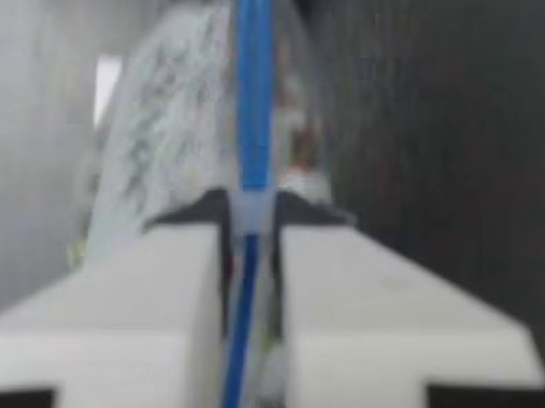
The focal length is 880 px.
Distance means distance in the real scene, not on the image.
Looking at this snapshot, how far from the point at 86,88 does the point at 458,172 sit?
12.6 centimetres

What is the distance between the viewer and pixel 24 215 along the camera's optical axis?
271mm

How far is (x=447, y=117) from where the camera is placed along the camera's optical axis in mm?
296

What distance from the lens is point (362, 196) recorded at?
29.3 centimetres

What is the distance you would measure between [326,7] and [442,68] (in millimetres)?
44

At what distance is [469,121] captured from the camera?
297 mm

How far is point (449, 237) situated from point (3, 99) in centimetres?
15.2

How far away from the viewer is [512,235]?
11.91 inches

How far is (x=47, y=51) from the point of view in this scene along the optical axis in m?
0.270

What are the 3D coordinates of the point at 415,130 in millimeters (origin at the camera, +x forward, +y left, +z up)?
(294, -48, 25)

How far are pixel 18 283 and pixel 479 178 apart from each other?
0.155 metres

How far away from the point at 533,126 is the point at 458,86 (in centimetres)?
3.0

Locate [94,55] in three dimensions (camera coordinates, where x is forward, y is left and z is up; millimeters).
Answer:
(272, 56, 46)

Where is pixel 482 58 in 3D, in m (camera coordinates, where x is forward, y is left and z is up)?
(0.297, -0.070, 0.049)

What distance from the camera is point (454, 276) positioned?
29.9cm

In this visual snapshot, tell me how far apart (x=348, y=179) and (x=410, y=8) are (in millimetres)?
60

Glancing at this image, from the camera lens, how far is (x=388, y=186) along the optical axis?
294mm

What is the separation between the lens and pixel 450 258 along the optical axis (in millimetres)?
299
